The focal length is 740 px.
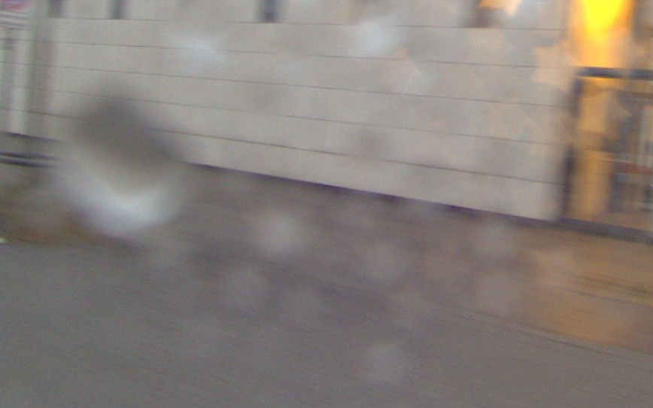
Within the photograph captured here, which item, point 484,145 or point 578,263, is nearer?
point 578,263

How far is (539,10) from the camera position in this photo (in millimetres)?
11813

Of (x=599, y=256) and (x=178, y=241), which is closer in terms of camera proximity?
(x=178, y=241)

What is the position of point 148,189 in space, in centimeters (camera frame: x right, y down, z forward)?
(-279, -24, 1210)

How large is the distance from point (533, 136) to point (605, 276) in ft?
14.5

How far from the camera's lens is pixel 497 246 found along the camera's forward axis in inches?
368

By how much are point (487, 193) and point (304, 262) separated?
583cm

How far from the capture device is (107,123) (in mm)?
18298

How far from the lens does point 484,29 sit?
12.4 meters

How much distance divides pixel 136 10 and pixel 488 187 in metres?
9.81

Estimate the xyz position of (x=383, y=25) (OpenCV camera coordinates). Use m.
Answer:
(1.08, -3.22, 13.64)

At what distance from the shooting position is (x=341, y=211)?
11.5 meters

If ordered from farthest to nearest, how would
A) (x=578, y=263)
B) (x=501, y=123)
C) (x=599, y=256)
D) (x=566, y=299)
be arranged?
(x=501, y=123) → (x=599, y=256) → (x=578, y=263) → (x=566, y=299)

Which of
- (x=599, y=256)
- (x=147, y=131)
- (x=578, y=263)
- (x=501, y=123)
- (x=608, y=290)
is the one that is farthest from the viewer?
(x=147, y=131)

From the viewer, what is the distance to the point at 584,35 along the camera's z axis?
1221 centimetres

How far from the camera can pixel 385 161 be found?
1366 centimetres

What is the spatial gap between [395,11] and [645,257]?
6.34 metres

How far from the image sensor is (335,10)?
14.3m

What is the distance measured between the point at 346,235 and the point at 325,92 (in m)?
5.79

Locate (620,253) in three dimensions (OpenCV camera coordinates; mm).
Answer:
(3953, 639, 9747)

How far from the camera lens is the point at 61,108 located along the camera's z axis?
1937cm

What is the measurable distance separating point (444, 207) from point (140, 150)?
26.2ft

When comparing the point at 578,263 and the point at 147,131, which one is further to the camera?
the point at 147,131
